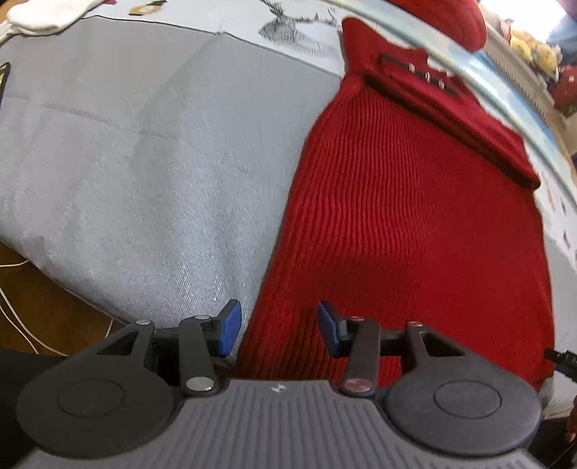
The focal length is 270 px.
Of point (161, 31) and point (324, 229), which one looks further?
point (161, 31)

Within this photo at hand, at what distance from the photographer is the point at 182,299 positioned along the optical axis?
0.18 meters

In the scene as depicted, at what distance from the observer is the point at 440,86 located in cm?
33.8

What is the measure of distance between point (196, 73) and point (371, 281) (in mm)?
282

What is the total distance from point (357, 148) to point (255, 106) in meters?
0.11

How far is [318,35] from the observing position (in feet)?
1.11

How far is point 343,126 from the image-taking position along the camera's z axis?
26.1 centimetres

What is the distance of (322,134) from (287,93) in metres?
0.08

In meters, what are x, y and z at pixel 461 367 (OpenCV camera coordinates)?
(0.054, 0.037, 0.060)

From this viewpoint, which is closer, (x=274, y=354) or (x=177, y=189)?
(x=274, y=354)

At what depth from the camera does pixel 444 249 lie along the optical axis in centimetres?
24.5

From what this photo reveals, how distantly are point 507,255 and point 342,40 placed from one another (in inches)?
16.75

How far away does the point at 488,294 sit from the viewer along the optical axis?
246mm

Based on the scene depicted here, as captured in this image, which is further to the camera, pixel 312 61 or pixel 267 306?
pixel 312 61

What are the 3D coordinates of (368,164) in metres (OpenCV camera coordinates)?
(0.088, -0.078, 0.252)

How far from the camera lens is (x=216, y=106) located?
9.40 inches

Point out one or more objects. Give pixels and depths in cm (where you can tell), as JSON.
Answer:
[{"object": "grey sheet", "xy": [144, 173], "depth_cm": 19.8}, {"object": "red knit dress", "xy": [414, 216], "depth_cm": 24.2}, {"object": "thin white cable", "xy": [21, 324]}, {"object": "deer drawing", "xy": [288, 26], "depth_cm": 32.9}, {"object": "white cloth", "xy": [50, 16]}]

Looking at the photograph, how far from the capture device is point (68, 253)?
162 millimetres
